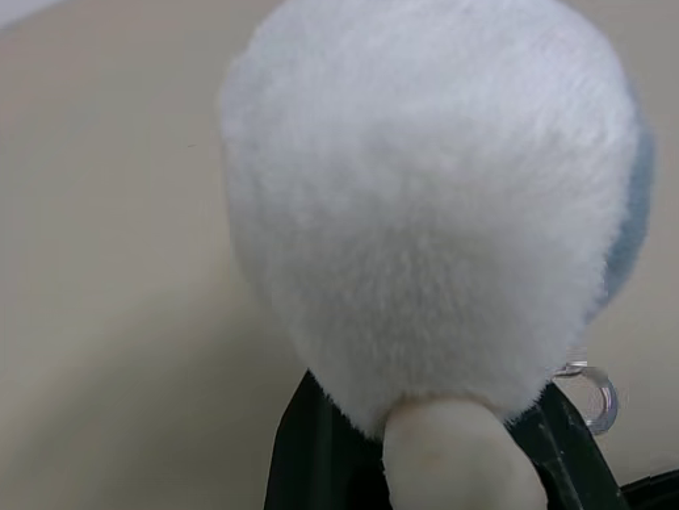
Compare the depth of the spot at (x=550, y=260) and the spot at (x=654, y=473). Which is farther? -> spot at (x=654, y=473)
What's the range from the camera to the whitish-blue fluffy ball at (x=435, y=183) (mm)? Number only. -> 56
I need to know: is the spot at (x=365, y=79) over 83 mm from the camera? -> No
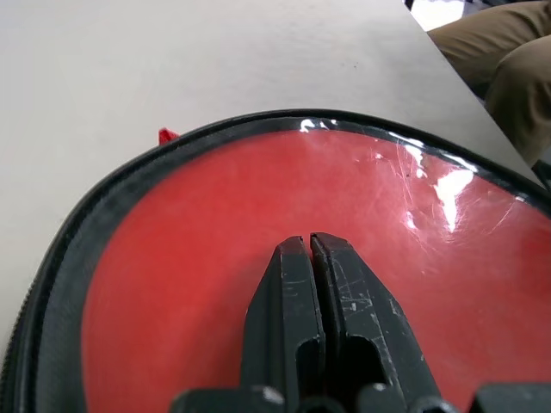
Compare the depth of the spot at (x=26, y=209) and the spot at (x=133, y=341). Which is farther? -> spot at (x=26, y=209)
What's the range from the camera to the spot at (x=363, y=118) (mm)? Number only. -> 167
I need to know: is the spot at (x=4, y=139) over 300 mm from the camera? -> No
